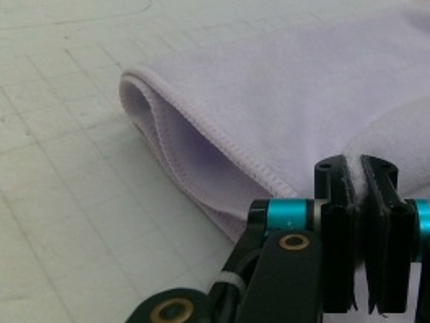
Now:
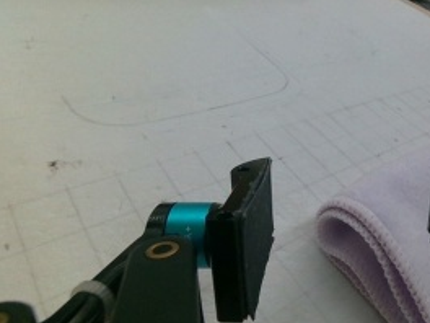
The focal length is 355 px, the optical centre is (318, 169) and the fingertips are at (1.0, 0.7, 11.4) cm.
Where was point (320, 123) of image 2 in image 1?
[171, 38]
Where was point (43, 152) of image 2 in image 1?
out of view
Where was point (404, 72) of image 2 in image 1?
[284, 2]
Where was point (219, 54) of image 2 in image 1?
out of view
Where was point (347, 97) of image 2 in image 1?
[211, 19]
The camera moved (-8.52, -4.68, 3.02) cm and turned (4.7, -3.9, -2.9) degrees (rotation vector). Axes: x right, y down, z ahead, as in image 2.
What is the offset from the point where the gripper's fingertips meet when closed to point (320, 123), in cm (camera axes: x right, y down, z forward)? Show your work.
In image 1: (171, 38)
Lens distortion: small
With the camera's turn undone = (171, 38) rotated by (-4.7, 3.9, 2.9) degrees = (208, 67)
Disparity in x = 208 - 320 = -112 px
Pixels from centre = 208 - 318 = -110 px
Depth = (focal length · move right - pixels from centre · move ahead) / disparity = (355 · (-8.52) - (-110) · 3.02) / (-112) = (-3024.6 - (-332.2)) / (-112) = -2692.4 / (-112) = 24.0 cm
Right of the camera = (x - centre x) · depth / focal length = (320 - 318) · 24.0 / 355 = 0.1 cm
Down from the camera = (y - centre y) · depth / focal length = (123 - 169) · 24.0 / 355 = -3.1 cm
From the fingertips = (right, down, depth) - fingertips = (0.1, -3.1, 24.0) - (1.0, 0.7, 11.4) = (-0.9, -3.8, 12.6) cm
Between the fingers? no
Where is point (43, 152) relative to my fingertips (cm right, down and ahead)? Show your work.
In image 1: out of view, so can't triangulate
Estimated depth ≈ 16.3 cm
Right of the camera ≈ -12.8 cm
Down from the camera ≈ -0.8 cm
From the fingertips = (right, down, depth) - fingertips = (-12.8, -0.8, 16.3) - (1.0, 0.7, 11.4) = (-13.8, -1.5, 4.9) cm
Between the fingers? no
